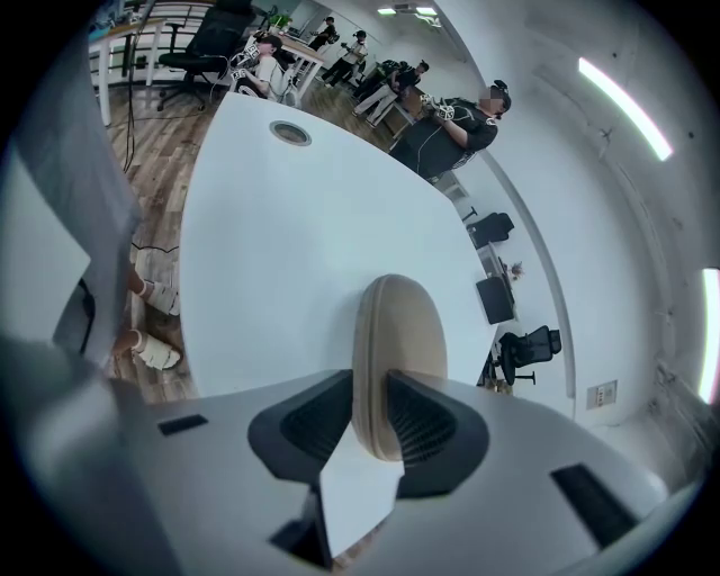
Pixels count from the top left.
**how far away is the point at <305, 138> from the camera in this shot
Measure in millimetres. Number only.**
204

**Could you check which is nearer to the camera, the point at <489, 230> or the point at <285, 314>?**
point at <285, 314>

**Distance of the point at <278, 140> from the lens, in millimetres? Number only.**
171

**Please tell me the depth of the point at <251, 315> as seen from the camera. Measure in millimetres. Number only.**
108

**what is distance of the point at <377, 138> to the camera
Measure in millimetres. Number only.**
2628

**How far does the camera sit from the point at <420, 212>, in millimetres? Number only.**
375

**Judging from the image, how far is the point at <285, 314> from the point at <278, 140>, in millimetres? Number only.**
226

